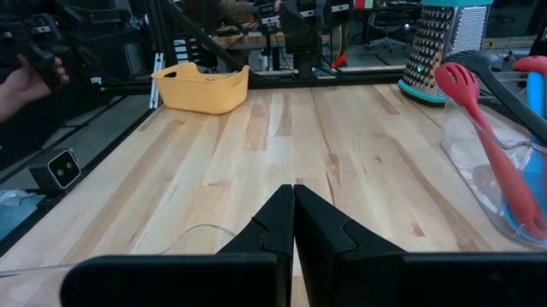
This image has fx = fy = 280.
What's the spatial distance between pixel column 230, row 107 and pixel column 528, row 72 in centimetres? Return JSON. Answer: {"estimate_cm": 48.1}
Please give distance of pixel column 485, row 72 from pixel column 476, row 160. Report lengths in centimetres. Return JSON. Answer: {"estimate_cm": 14.1}
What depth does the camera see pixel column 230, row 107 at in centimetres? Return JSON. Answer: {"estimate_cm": 60.5}
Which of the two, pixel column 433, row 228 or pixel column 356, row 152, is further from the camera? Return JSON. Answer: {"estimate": "pixel column 356, row 152"}
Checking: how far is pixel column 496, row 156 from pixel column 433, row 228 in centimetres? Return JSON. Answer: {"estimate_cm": 9.9}
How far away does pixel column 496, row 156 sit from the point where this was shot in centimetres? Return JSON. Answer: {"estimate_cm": 28.8}
